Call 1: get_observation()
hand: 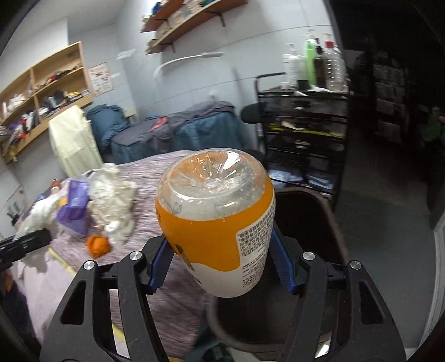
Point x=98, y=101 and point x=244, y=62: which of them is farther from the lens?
point x=98, y=101
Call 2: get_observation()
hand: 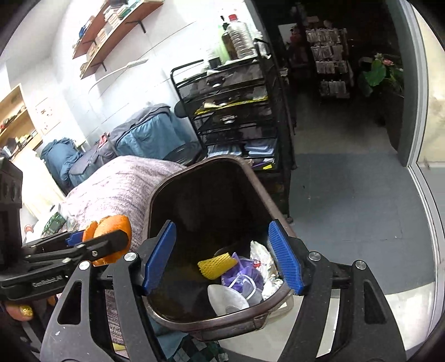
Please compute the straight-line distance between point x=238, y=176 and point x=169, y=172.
approximately 7.6in
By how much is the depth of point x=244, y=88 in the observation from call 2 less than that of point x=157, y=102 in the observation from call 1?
59.7in
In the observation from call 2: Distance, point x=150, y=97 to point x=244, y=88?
approximately 42.5in
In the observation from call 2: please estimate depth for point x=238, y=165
approximately 12.6in
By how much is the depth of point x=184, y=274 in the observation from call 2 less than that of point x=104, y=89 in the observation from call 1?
70.5in
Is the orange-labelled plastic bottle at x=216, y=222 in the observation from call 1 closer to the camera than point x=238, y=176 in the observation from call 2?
yes
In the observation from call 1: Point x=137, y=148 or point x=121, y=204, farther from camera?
point x=137, y=148
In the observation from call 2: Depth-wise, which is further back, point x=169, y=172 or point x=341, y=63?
point x=341, y=63
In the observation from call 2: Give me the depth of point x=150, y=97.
approximately 49.0in
